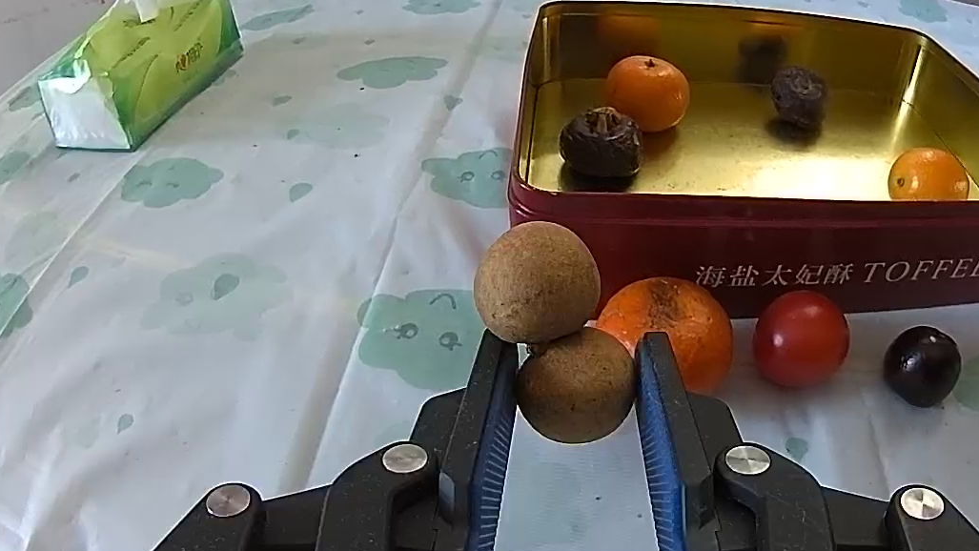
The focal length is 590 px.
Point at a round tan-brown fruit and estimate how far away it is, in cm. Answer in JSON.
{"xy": [575, 384], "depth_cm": 10.9}
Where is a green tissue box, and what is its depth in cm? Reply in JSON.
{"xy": [141, 60], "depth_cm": 28.1}
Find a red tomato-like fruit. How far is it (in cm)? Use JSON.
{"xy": [801, 338], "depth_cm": 16.3}
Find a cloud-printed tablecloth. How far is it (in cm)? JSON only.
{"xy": [93, 313], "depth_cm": 18.5}
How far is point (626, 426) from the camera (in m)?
0.165
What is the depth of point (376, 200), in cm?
25.0
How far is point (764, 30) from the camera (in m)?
0.320
